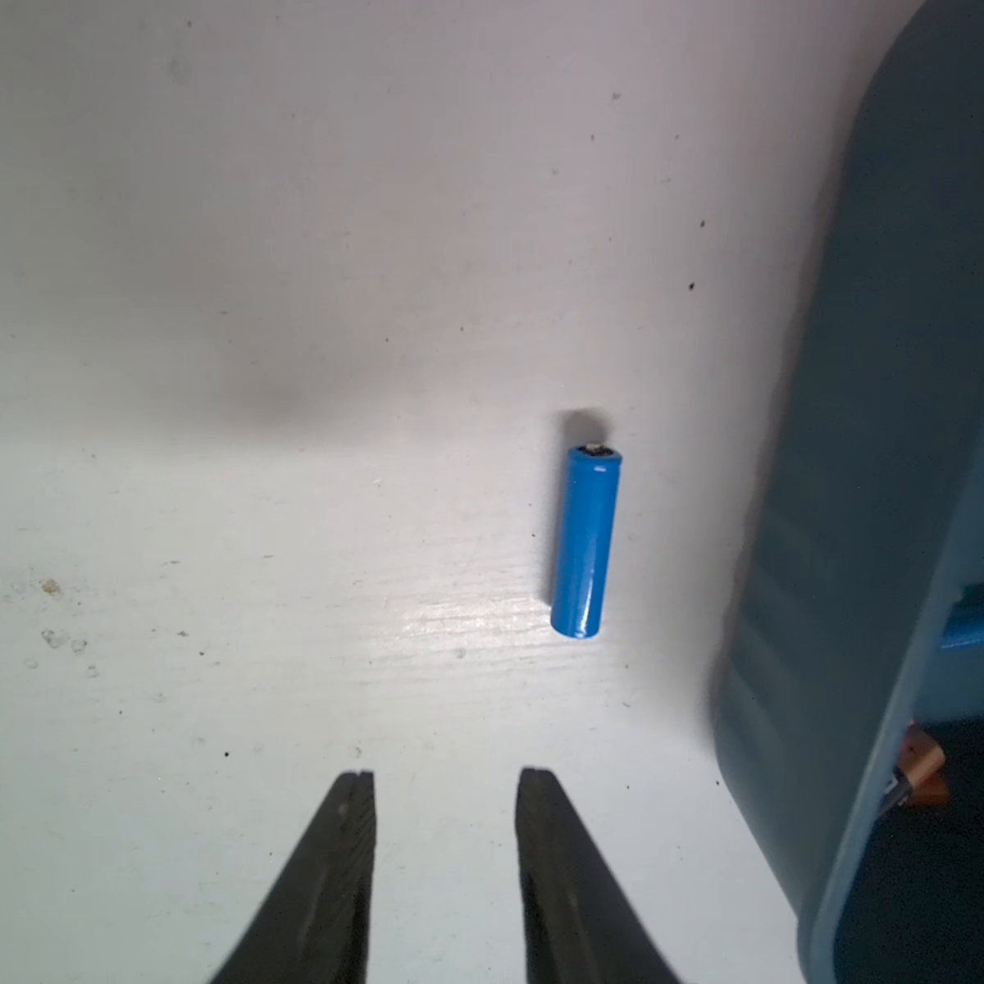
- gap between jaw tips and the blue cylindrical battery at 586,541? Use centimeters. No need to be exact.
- Estimated at 7 centimeters.
